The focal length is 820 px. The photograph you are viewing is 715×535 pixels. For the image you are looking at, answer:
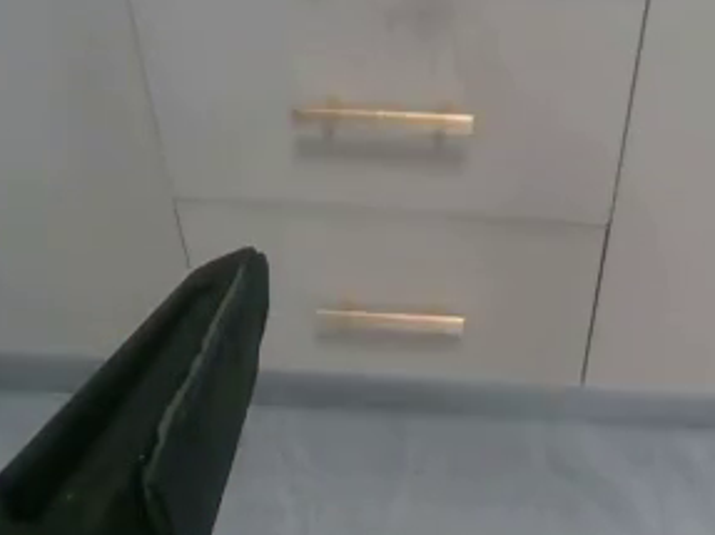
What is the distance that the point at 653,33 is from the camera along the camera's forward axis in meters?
0.594

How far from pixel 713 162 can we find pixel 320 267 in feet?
1.212

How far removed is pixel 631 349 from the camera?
78.2 cm

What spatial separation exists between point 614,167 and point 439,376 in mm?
298

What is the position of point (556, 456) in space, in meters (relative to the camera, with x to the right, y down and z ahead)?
(0.217, 0.208, 0.859)

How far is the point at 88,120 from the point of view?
0.734 m

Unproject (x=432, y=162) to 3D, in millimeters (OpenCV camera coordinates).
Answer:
(65, -88, 693)

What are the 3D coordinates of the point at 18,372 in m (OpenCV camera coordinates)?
(-0.386, 0.125, 1.038)

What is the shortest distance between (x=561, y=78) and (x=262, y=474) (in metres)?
0.525

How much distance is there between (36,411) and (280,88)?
0.570m

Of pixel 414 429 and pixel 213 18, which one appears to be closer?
pixel 213 18

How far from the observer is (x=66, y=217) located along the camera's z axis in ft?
2.639

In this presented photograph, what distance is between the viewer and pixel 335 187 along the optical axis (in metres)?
0.727

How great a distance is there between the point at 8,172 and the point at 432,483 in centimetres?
49.4

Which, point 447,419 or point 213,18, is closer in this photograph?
point 213,18

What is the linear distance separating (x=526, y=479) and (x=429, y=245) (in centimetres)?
28.7

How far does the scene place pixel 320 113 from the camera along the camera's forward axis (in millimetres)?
682

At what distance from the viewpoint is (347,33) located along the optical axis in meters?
0.641

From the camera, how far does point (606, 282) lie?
2.423ft

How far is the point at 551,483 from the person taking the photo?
2.740ft
